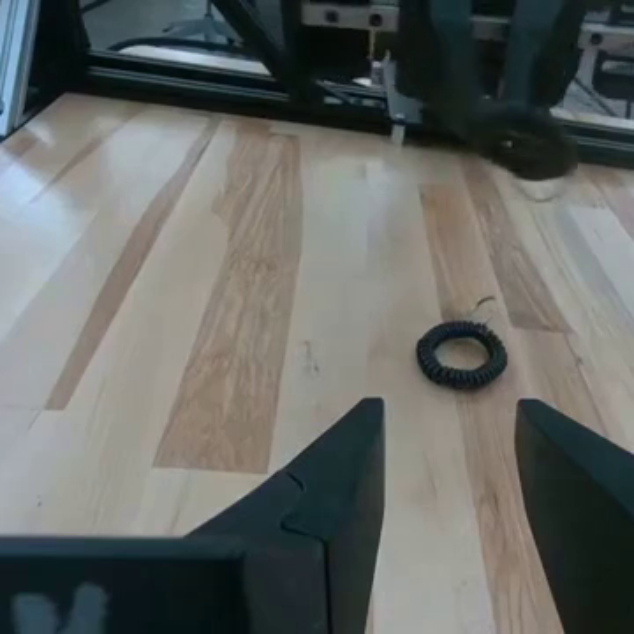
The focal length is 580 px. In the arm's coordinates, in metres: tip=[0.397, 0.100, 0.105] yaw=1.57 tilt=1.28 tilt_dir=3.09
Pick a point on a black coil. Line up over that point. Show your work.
Black coil: at (462, 379)
Spot straight below the gripper: below the picture
Gap right in the picture ≈ 0.043 m
Gap up in the picture ≈ 0.140 m
Picture right, in the arm's axes = (cos(yaw), sin(yaw)) = (cos(1.57), sin(1.57)) = (0.001, 1.000)
Picture up, in the arm's axes = (-sin(yaw), cos(yaw)) = (-1.000, 0.001)
Move = gap right · picture right + gap up · picture up = 0.043 · (0.001, 1.000) + 0.140 · (-1.000, 0.001) = (-0.140, 0.043) m
Target = tip + move = (0.397, 0.100) + (-0.140, 0.043) = (0.257, 0.143) m
Length of the move = √((-0.140)² + 0.043²) = 0.146 m
Lined up before the move (within 0.02 m)? 0.146 ≥ 0.02, so no
